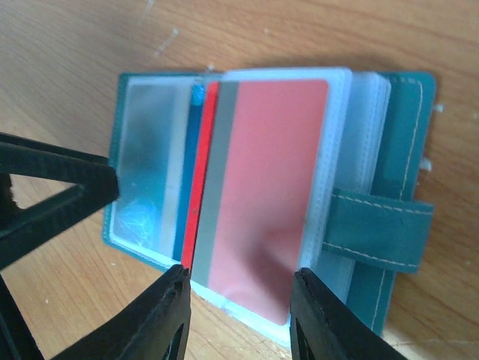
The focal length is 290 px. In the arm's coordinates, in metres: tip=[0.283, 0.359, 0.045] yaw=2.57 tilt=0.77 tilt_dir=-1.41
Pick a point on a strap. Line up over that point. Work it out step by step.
Strap: at (379, 232)
Where the gripper would land: (262, 270)
Offset right in the picture ≈ 0.038 m
Offset up in the picture ≈ 0.015 m
Picture right, in the arm's axes = (cos(yaw), sin(yaw)) = (cos(2.57), sin(2.57)) = (-0.841, 0.541)
Picture up, in the arm's axes = (-sin(yaw), cos(yaw)) = (-0.541, -0.841)
Move = offset right × picture right + offset up × picture up = 0.038 × (-0.841, 0.541) + 0.015 × (-0.541, -0.841) = (-0.040, 0.008) m
Goal = tip + move = (0.283, 0.359) + (-0.040, 0.008) = (0.243, 0.367) m
Distance to move = √((-0.040)² + 0.008²) = 0.041 m
Lined up to begin with (within 0.02 m)? 0.041 ≥ 0.02, so no
